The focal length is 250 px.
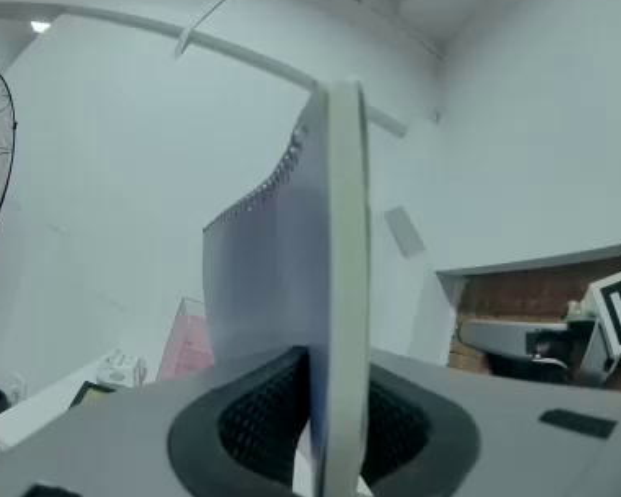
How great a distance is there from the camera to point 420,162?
102.3cm

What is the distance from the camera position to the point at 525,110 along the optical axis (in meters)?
0.708

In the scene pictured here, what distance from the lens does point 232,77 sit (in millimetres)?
965

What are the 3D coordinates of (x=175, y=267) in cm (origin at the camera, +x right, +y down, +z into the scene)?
(-47.4, 7.1, 81.0)

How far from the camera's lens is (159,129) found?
2.766 ft

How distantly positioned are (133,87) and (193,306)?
98.4 cm

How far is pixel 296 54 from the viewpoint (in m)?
1.012

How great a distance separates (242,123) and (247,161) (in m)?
0.183

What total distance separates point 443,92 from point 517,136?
72.8cm

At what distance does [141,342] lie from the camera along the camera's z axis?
2.424 ft

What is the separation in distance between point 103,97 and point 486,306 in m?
1.810

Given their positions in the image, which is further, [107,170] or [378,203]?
[378,203]

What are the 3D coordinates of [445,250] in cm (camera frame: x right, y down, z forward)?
(54.9, 1.5, 92.7)

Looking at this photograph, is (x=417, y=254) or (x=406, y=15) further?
(x=406, y=15)

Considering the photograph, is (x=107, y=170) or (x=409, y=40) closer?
(x=107, y=170)

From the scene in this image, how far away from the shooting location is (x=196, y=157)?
0.878 meters

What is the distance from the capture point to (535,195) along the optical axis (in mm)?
632
